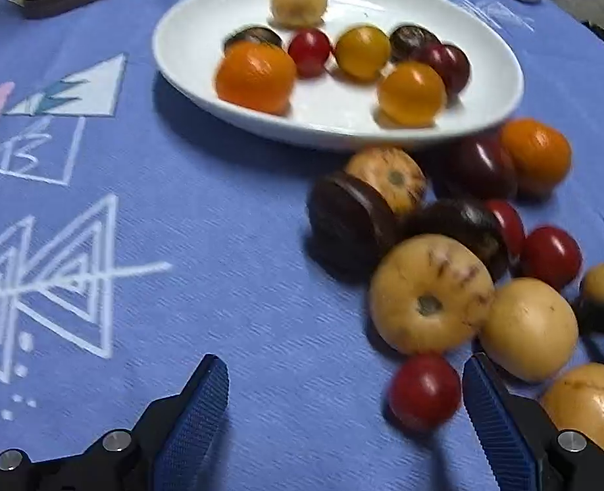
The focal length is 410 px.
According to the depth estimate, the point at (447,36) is 29.8 centimeters from the camera.
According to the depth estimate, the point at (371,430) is 13.7 centimeters from the camera.
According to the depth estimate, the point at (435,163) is 21.8 centimeters from the camera.
